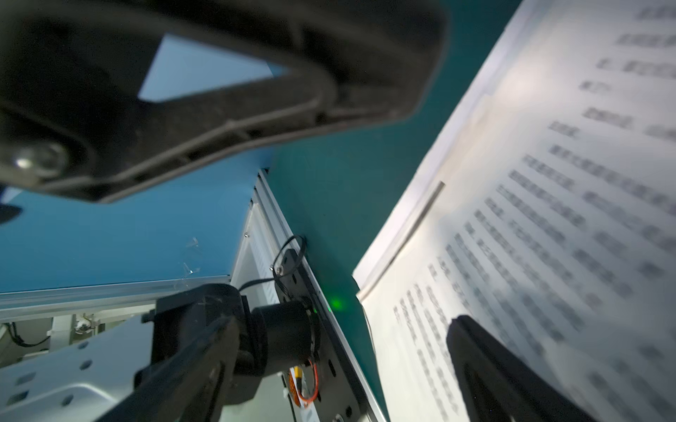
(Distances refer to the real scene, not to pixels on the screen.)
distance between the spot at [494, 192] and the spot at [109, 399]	25.4 cm
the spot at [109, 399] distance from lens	14.1 cm
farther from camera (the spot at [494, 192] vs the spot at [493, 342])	the spot at [494, 192]
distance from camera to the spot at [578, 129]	11.2 cm
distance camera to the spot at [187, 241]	51.0 cm
